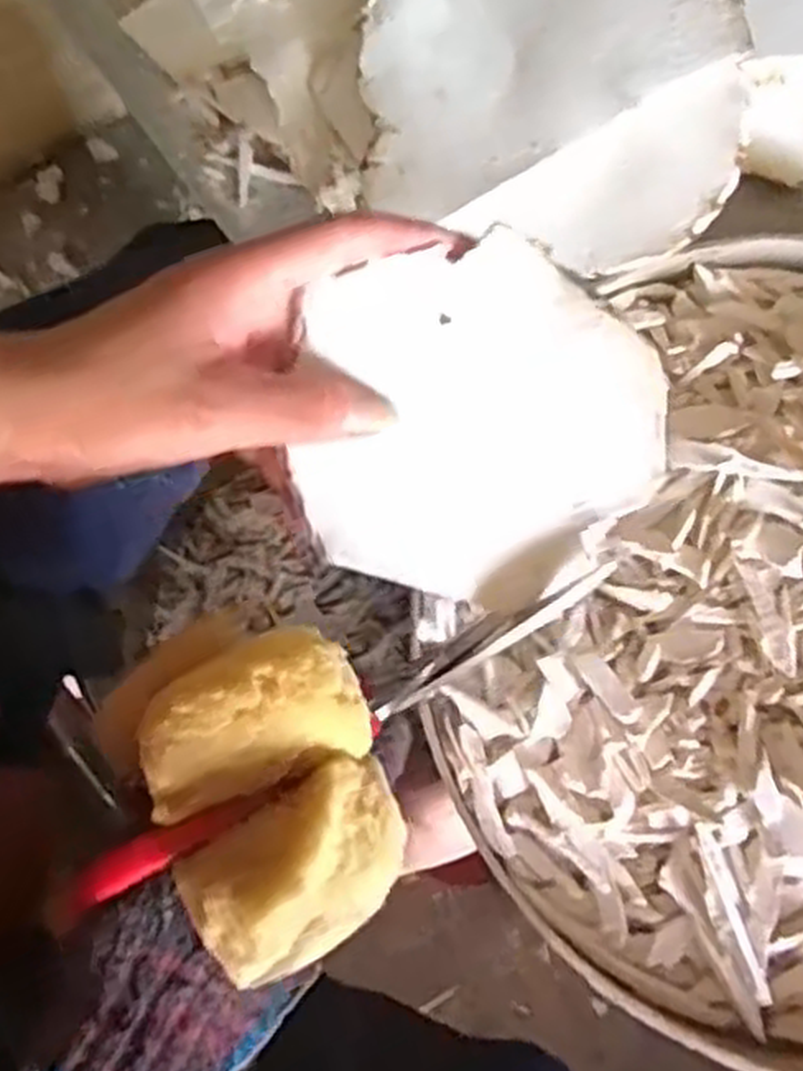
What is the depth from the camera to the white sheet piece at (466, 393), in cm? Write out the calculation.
Edges: (286, 455), (667, 455)
Physical size across the view: about 12.3 cm
Size in pixels = 667 - 286 = 381 px
Focal length: about 970 px
Depth = focal length * physical size / size in pixels = 970 * 12.3 / 381 = 31.3 cm
